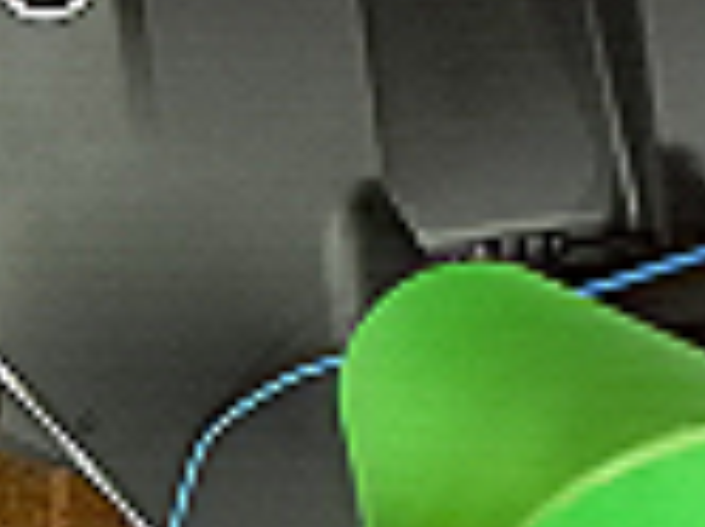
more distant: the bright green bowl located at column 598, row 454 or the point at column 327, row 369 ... The point at column 327, row 369.
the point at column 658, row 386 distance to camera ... 13 cm.
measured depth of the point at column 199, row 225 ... 41 cm.
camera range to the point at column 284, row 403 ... 42 cm.
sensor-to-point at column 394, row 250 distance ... 42 cm.
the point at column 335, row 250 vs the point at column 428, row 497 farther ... The point at column 335, row 250.
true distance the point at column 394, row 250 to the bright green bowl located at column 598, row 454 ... 31 cm.
